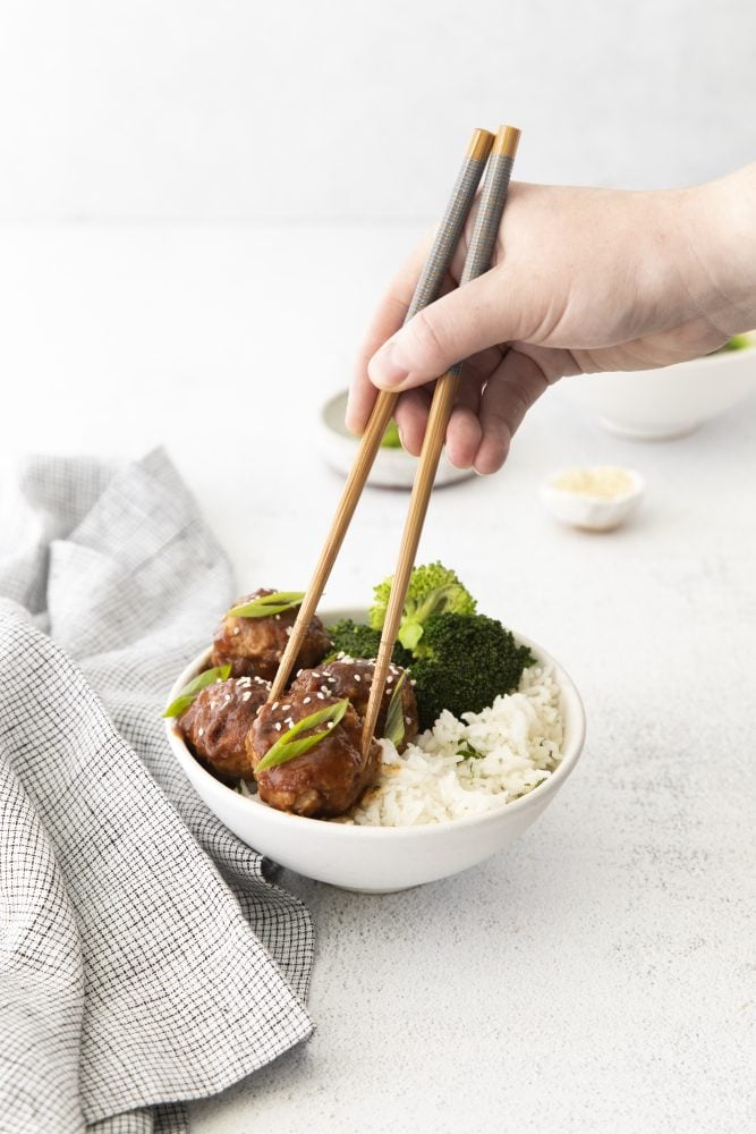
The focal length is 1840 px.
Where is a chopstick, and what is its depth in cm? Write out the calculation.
Location: (440, 416)
Endpoints: (363, 756), (508, 126)
Span in the image = sqrt((508 - 363)^2 + (756 - 126)^2) = 646 px
Physical span: about 22.5 cm
Distance = focal length * physical span / span in the image = 1840 * 22.5 / 646 = 64.1 cm
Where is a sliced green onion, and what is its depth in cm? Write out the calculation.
Location: (300, 741)
Endpoints: (255, 771), (348, 701)
Span in the image = sqrt((348 - 255)^2 + (771 - 701)^2) = 116 px
Physical span: about 3.7 cm
Distance = focal length * physical span / span in the image = 1840 * 3.7 / 116 = 58.7 cm
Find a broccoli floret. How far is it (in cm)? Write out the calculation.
Location: (465, 665)
Endpoints: (416, 696), (512, 635)
Span in the image = sqrt((512 - 416)^2 + (696 - 635)^2) = 114 px
Physical span: about 4.0 cm
Distance = focal length * physical span / span in the image = 1840 * 4.0 / 114 = 64.6 cm
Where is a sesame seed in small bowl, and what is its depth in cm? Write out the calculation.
Location: (593, 496)
Endpoints: (541, 498), (643, 492)
Span in the image = sqrt((643 - 541)^2 + (498 - 492)^2) = 102 px
Physical span: about 5.0 cm
Distance = focal length * physical span / span in the image = 1840 * 5.0 / 102 = 90.2 cm
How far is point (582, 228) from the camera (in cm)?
64.9
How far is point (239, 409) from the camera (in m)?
1.101
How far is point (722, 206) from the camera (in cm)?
65.3
